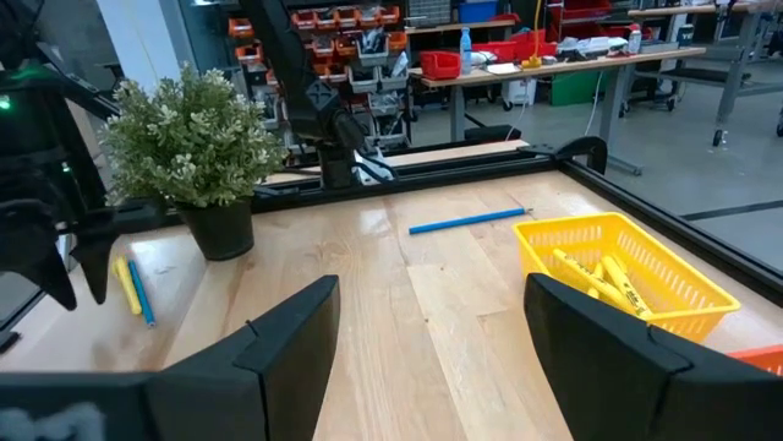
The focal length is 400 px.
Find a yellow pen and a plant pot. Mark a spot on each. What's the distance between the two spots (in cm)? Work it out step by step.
Yellow pen: pixel (120, 271), depth ~ 46.6 cm
Plant pot: pixel (218, 224), depth ~ 45.5 cm
Gap across the image ~ 13.5 cm
Depth gap = 46.6 - 45.5 = 1.1 cm
Distance = sqrt(gap across the image**2 + depth gap**2) = sqrt(13.5**2 + 1.1**2) = 13.5 cm
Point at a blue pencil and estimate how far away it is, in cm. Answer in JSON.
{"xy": [518, 212], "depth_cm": 53.7}
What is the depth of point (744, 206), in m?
2.256
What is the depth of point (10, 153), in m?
0.305
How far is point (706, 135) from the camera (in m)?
3.397
